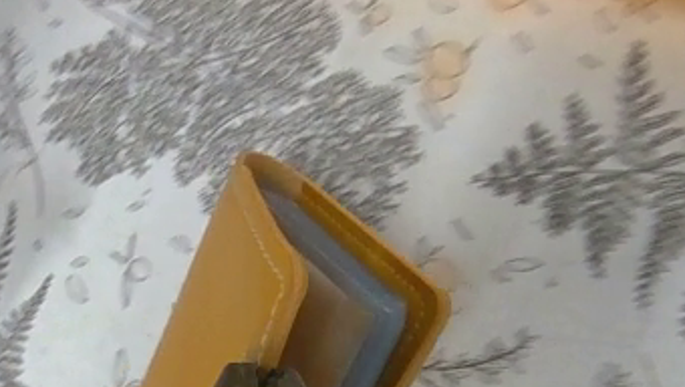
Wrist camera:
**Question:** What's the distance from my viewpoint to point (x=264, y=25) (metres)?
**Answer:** 0.262 m

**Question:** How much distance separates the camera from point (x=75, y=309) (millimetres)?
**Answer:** 252 mm

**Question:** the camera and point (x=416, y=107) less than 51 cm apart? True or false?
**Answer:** true

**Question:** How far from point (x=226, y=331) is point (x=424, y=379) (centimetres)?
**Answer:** 8.2 cm

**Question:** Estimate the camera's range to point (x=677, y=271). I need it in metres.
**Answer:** 0.218 m

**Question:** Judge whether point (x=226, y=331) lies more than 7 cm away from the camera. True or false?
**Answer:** true

